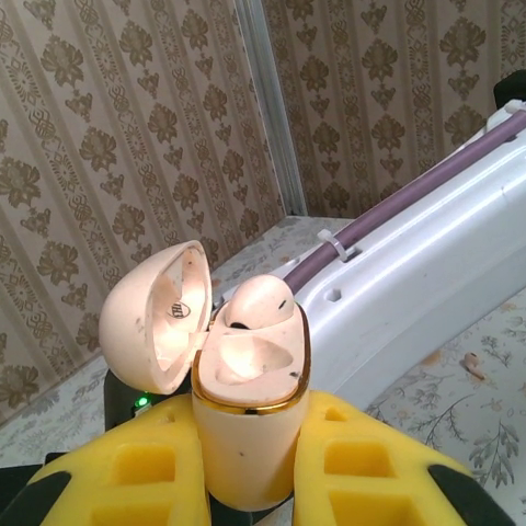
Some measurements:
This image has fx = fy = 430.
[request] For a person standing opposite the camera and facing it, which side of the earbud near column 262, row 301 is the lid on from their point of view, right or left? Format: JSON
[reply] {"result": "right"}
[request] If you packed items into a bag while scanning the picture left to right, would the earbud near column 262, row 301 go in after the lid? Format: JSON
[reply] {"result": "yes"}
